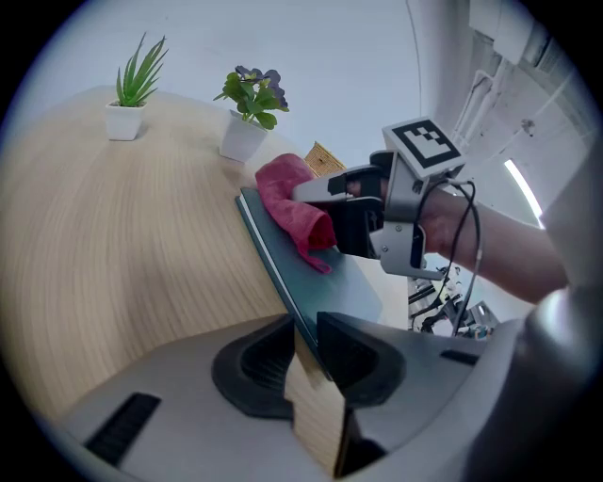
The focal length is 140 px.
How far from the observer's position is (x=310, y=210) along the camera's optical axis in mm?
137

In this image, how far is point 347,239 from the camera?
0.558 feet

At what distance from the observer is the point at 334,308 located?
0.138 metres

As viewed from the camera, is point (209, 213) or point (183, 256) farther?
point (209, 213)

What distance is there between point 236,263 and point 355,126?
147.9 cm

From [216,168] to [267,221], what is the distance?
0.399 feet

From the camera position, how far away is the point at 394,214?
0.344 feet

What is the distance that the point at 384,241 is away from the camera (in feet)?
0.367

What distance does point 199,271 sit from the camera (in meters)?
0.090

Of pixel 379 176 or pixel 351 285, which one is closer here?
pixel 379 176

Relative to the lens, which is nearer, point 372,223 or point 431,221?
point 431,221

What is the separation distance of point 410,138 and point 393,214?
0.234 ft

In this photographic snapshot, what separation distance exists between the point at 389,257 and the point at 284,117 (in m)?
1.012

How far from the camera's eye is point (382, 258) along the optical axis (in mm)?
113

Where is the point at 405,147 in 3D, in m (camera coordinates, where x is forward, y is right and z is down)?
(0.091, 0.087, -0.080)

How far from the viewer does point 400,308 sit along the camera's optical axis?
11.11 inches

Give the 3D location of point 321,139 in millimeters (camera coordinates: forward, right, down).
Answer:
(1026, 159, -854)

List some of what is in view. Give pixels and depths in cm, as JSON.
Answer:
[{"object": "flat teal notebook", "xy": [330, 278], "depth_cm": 16.5}]
